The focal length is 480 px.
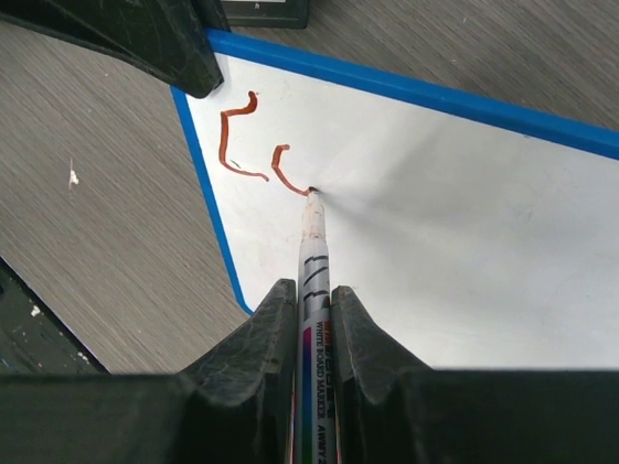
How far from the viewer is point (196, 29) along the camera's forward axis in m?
0.145

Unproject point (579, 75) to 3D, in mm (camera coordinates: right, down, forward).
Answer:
(160, -93, 276)

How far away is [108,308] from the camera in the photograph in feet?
1.244

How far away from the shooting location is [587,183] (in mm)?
131

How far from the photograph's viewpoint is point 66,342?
15.44 inches

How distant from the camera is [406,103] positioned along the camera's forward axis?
13.7 centimetres

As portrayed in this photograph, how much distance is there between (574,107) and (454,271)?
164 mm

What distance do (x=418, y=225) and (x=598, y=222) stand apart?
5.8 cm

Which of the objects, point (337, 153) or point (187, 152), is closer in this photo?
point (337, 153)

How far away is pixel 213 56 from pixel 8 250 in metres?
0.336

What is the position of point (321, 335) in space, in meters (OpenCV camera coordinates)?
(0.003, 0.027, 0.125)

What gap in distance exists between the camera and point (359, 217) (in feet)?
0.610

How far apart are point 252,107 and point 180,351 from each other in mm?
255

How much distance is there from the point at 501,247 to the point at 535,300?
0.106ft

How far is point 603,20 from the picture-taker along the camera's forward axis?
270 mm

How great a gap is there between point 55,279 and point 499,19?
1.233ft

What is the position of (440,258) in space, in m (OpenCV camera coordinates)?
(0.051, 0.010, 0.185)

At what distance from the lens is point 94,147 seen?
0.367 metres

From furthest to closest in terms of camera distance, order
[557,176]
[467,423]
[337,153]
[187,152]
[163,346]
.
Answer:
[163,346] → [187,152] → [337,153] → [557,176] → [467,423]

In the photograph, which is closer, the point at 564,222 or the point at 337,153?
the point at 564,222

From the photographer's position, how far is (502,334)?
20.6 cm

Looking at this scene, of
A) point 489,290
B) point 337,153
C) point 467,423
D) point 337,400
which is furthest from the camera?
point 489,290

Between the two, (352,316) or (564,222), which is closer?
(352,316)
